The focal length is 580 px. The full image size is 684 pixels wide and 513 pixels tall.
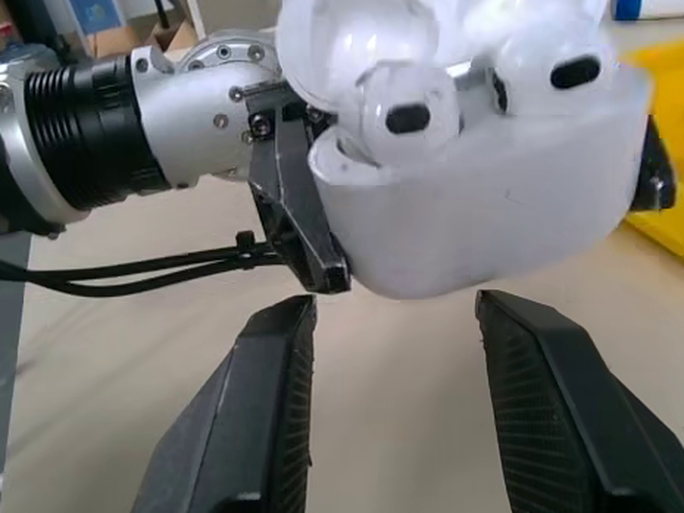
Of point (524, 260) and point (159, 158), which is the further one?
point (159, 158)

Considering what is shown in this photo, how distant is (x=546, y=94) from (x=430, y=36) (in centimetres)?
2.2

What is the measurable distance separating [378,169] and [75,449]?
8.58 inches

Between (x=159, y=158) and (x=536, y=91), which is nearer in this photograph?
(x=536, y=91)

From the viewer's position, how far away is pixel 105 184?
0.23 meters

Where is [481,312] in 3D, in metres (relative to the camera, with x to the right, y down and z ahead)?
(0.023, 0.009, 0.096)

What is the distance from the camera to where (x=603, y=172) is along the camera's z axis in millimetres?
96

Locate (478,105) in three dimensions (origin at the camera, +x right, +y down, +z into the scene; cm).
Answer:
(2.2, -2.5, 9.5)

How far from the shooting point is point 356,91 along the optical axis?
95 mm

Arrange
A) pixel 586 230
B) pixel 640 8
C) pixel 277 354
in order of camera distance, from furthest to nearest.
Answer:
1. pixel 640 8
2. pixel 586 230
3. pixel 277 354

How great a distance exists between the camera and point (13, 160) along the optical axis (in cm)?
21.8

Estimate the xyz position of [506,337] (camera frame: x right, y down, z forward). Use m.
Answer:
(0.024, 0.012, 0.083)

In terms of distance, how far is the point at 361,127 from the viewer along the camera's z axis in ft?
0.30

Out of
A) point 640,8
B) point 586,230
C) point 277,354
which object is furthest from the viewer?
point 640,8

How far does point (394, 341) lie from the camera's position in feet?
0.86

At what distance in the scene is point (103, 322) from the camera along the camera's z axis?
1.023 feet

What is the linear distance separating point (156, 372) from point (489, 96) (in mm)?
227

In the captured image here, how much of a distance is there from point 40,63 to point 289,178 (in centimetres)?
16.5

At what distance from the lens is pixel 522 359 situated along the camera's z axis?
0.249 ft

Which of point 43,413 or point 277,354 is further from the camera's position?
point 43,413

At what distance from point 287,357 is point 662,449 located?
0.04m

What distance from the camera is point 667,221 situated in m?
0.28

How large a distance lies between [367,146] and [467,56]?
0.92 inches
